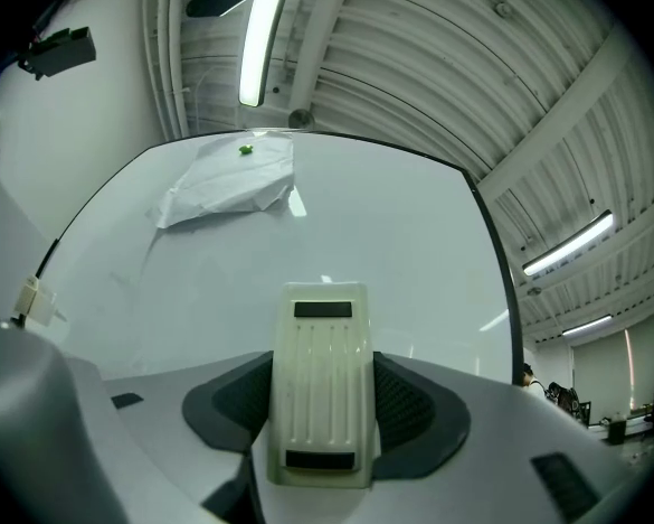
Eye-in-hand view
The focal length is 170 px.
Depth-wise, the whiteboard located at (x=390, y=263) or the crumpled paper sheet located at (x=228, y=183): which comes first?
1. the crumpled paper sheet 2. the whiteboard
2
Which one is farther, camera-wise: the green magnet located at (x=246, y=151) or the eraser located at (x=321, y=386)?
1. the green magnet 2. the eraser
1
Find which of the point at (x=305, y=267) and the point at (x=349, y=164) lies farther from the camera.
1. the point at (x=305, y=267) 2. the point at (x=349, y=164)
2
